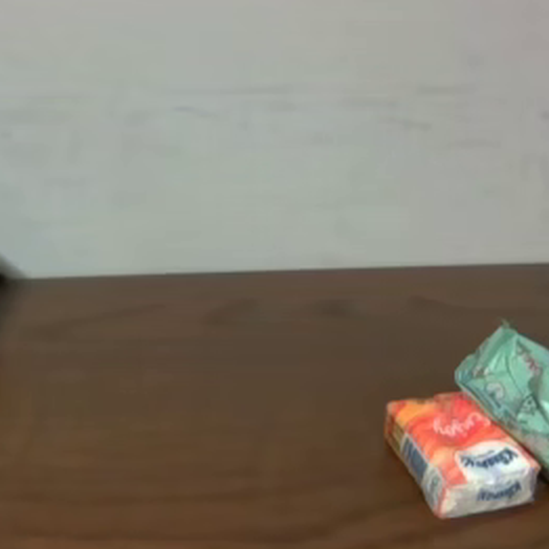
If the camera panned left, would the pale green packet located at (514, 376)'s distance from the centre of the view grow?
Yes.
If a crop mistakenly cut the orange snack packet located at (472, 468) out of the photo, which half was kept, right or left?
Left.
